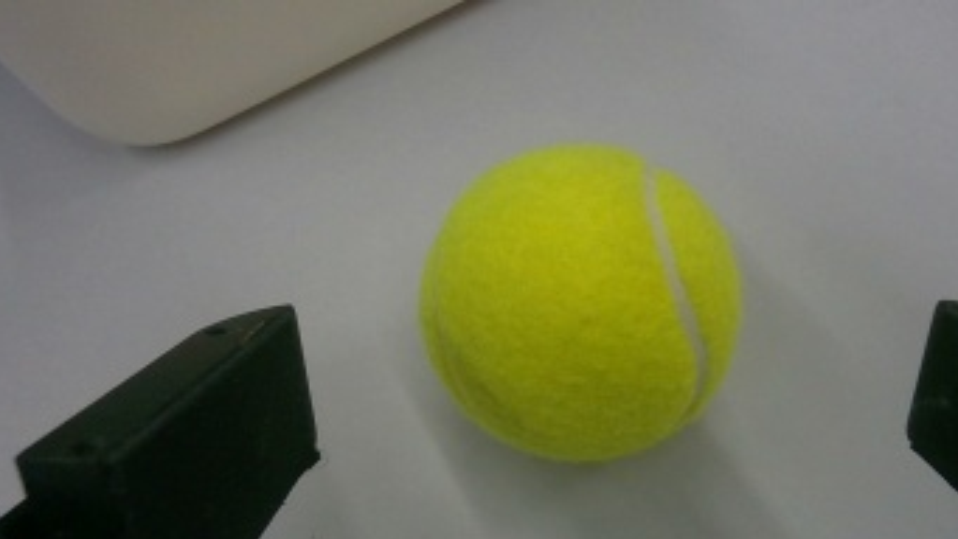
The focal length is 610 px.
grip width for the tennis ball at (582, 298): 6 centimeters
the bin at (184, 63) z distance from camera: 18 centimeters
depth to the tennis ball at (582, 298): 10 centimeters
